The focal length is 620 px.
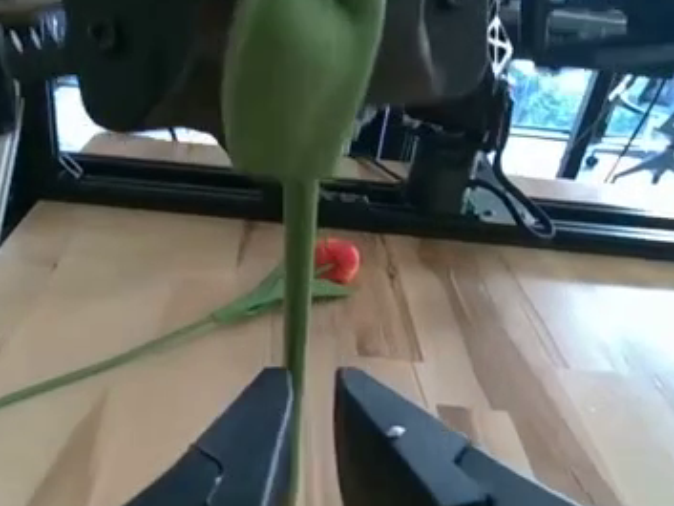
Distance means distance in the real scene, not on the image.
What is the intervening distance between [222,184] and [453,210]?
212 mm

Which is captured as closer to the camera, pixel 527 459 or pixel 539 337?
pixel 527 459

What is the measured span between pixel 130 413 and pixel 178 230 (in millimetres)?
222

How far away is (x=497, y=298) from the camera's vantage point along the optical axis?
1.634ft

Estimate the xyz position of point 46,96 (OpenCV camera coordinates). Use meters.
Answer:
(-0.240, -0.130, 0.494)

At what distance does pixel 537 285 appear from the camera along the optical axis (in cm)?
52.7

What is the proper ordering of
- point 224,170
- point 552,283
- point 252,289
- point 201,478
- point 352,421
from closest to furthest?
point 201,478
point 352,421
point 252,289
point 552,283
point 224,170

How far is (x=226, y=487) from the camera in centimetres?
6.2

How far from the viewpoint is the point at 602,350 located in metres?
0.458

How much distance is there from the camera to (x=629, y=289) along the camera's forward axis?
1.794 ft

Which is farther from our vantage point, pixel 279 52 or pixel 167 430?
pixel 167 430

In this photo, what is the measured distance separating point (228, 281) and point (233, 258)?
0.112 feet

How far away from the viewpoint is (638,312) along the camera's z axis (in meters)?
0.514

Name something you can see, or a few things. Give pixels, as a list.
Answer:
- thin stem (293,356)

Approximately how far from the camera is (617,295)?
0.534m

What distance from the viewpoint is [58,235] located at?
0.483m

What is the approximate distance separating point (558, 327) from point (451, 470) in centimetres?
43.3

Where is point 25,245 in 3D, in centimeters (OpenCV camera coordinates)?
(-24.4, -0.6, 46.0)
